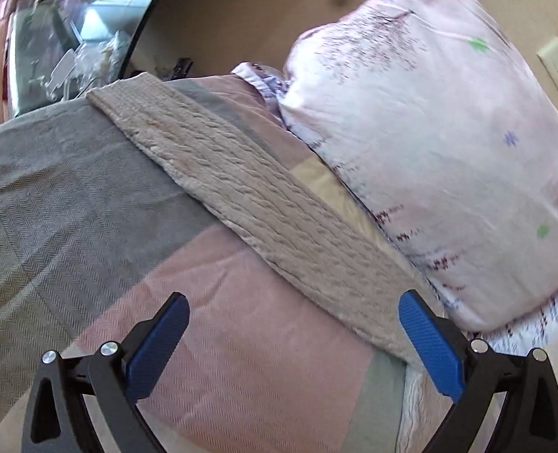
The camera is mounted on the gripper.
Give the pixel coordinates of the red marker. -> I don't see any red marker in this image.
Find a beige ribbed knit cloth. Give the pixel, then the depth in inches. -> column 256, row 210, 7.0 inches
Estimate the camera's range to the spot at pixel column 350, row 358. -> The distance between the lens and the spot at pixel column 350, row 358 is 6.4 inches.
